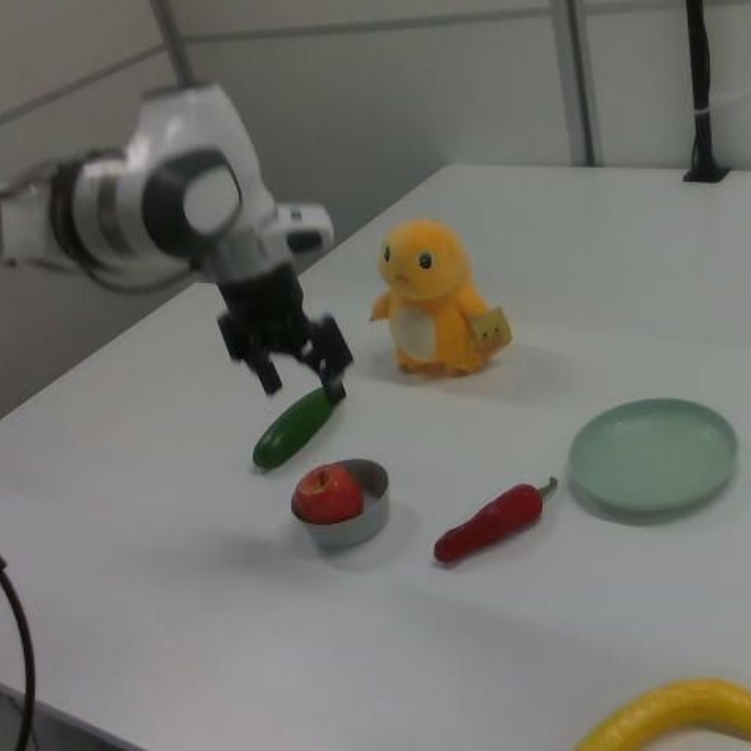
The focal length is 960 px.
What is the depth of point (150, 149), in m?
0.792
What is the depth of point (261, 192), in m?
0.898
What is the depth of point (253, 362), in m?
1.025
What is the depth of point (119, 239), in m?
0.787
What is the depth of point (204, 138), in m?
0.827
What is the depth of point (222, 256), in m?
0.892
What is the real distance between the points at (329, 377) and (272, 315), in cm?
8.9
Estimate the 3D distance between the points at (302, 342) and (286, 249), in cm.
10.5
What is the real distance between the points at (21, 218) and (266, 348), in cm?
28.1
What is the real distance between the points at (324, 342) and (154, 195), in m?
0.235
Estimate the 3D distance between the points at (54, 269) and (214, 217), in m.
0.162
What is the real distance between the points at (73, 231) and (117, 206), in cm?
5.4
